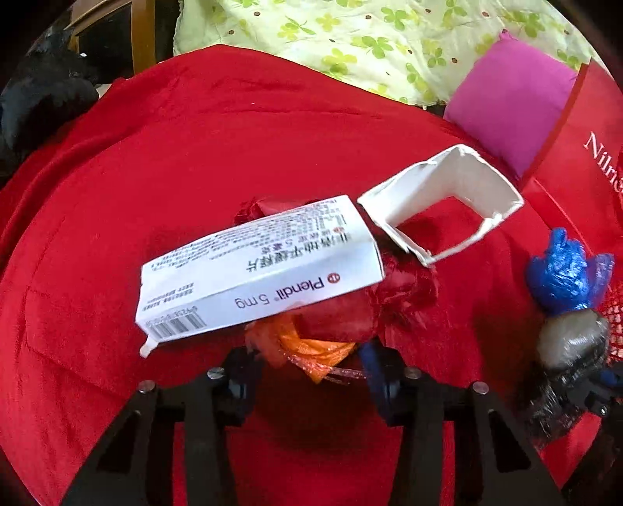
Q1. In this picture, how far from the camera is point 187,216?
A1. 0.147m

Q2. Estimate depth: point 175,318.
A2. 0.081m

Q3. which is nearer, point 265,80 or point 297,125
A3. Point 297,125

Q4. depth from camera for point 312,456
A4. 0.079m

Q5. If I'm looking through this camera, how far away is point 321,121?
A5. 0.262m

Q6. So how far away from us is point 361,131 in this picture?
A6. 0.256m

